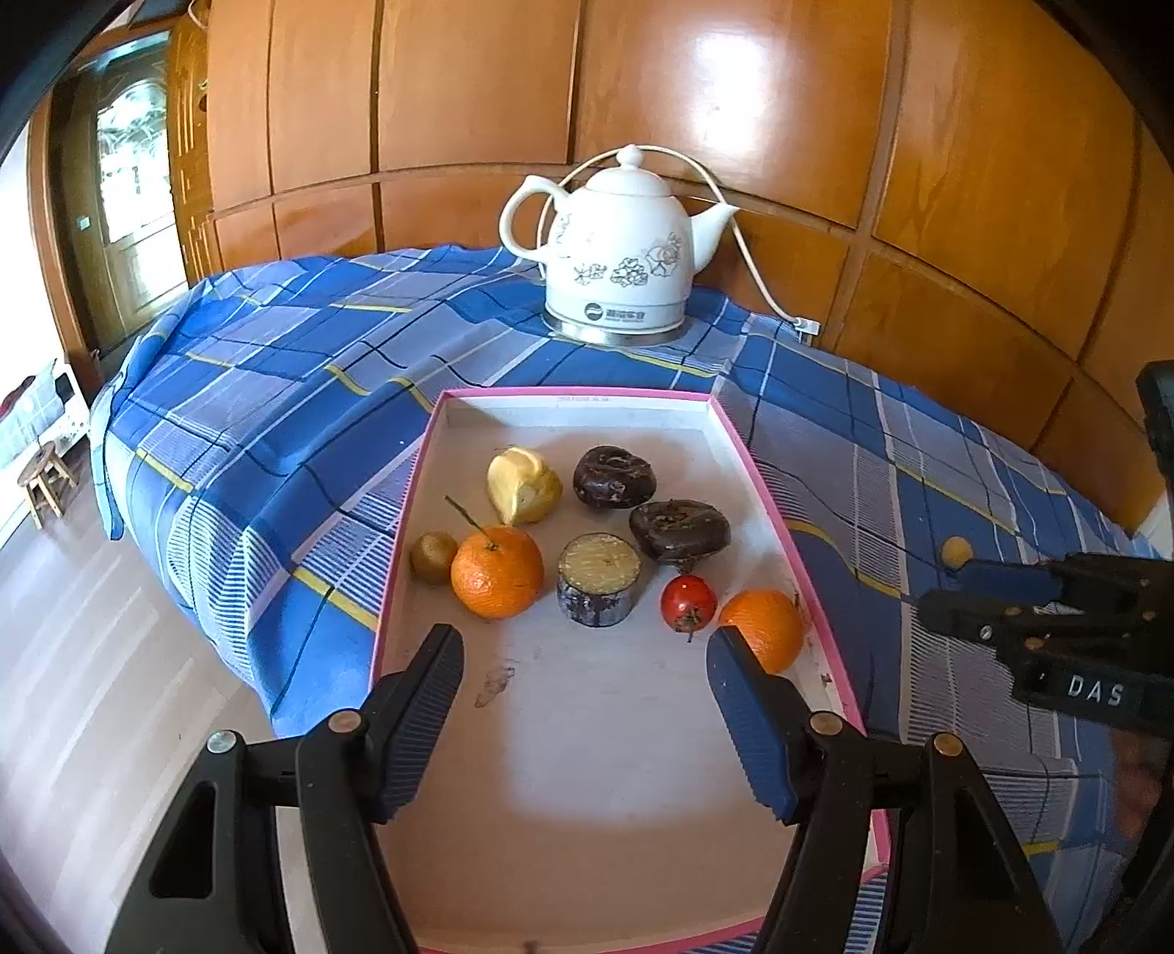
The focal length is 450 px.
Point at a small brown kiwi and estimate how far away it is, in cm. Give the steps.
Location: (434, 558)
Opposite edges: (426, 582), (437, 532)
Span in pixels = √((437 − 426)² + (582 − 532)²) = 51 px
Physical span ≈ 2.4 cm
Distance = focal length × physical span / span in pixels = 450 × 2.4 / 51 = 21.2 cm
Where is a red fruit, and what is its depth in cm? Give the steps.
Location: (688, 600)
Opposite edges: (667, 624), (707, 584)
Span in pixels = √((707 − 667)² + (624 − 584)²) = 57 px
Physical span ≈ 2.5 cm
Distance = focal length × physical span / span in pixels = 450 × 2.5 / 57 = 19.7 cm
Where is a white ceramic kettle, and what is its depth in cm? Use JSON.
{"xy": [621, 254], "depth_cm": 35.0}
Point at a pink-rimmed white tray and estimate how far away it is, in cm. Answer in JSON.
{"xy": [412, 500], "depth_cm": 21.7}
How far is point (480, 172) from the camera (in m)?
0.522
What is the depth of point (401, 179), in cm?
56.0
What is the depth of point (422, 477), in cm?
23.5
